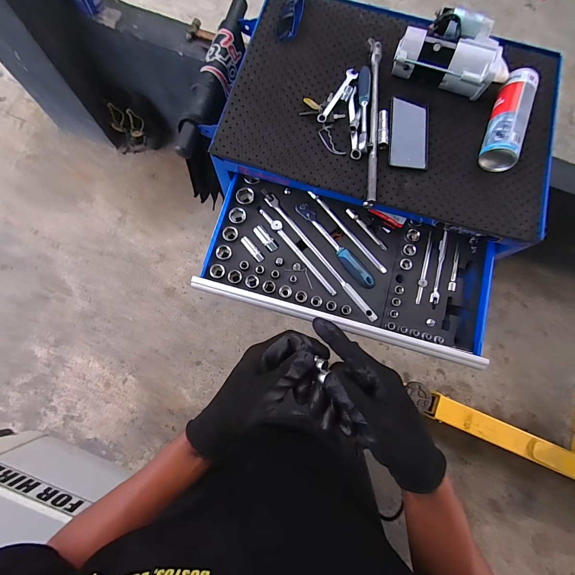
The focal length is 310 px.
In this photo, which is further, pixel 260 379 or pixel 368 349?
pixel 368 349

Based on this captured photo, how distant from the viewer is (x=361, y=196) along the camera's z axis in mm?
620

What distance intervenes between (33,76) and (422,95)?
67.36 inches

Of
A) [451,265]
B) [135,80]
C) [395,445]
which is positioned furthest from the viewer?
[135,80]

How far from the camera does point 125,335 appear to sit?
1480 mm

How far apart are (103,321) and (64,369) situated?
267 mm

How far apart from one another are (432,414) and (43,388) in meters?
1.745

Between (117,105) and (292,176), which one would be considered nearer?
(292,176)

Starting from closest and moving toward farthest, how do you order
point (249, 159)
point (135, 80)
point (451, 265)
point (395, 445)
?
point (395, 445) → point (249, 159) → point (451, 265) → point (135, 80)

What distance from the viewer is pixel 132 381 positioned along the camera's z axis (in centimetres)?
143.9

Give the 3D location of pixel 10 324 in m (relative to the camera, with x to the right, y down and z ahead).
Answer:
(-1.311, 0.177, 1.461)

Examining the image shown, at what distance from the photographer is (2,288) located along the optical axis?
150.5cm

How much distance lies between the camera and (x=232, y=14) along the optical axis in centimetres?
74.5

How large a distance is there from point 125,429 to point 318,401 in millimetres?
1404

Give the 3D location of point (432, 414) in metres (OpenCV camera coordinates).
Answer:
(0.630, 0.553, 1.341)

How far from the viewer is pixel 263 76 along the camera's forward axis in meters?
0.657

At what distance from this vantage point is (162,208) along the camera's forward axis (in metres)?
1.630

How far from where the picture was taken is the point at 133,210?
5.364ft

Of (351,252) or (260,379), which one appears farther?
(351,252)

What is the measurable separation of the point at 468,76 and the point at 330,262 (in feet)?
1.480

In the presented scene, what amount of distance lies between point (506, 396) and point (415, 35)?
1629 millimetres

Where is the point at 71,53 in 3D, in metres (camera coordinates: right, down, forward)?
(-0.912, -0.992, 1.305)

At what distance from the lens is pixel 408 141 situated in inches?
24.91
